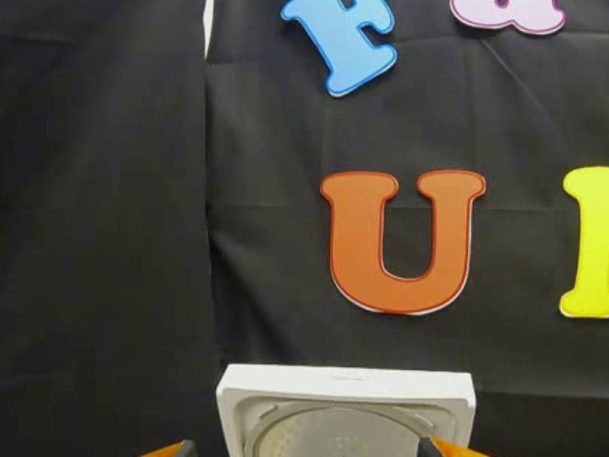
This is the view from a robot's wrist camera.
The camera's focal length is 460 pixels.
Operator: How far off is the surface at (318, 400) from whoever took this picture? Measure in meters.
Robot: about 0.346 meters
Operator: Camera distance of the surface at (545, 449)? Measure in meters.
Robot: about 0.639 meters
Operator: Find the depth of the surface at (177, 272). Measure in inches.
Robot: about 34.8 inches
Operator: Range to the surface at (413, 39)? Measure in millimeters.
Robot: about 797 millimeters
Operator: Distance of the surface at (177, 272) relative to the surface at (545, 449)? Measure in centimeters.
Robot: about 80.6 centimeters
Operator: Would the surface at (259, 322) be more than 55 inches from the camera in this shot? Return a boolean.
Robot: false
